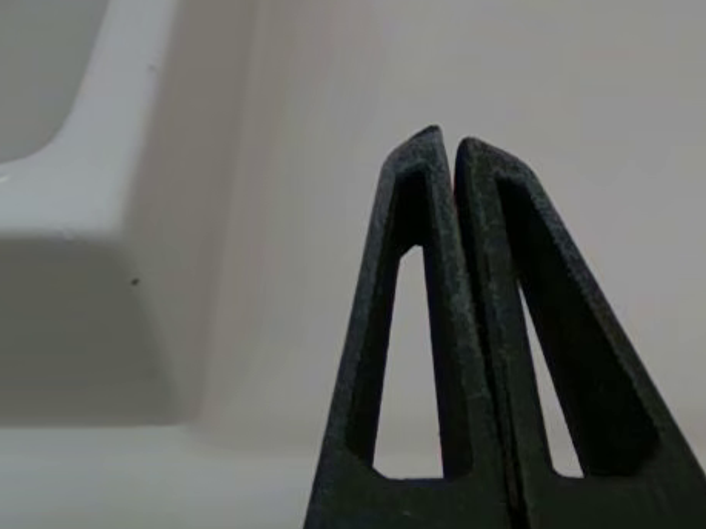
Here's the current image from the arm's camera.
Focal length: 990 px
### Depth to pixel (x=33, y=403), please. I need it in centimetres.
Looks like 20 cm.

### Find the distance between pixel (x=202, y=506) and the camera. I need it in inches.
7 in.

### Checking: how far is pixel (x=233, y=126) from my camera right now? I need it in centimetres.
It's 26 cm away.

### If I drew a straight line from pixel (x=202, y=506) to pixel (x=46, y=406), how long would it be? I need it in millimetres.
Around 38 mm, point to point.

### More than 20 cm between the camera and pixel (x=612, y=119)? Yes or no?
yes

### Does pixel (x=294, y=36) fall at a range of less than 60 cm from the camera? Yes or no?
yes

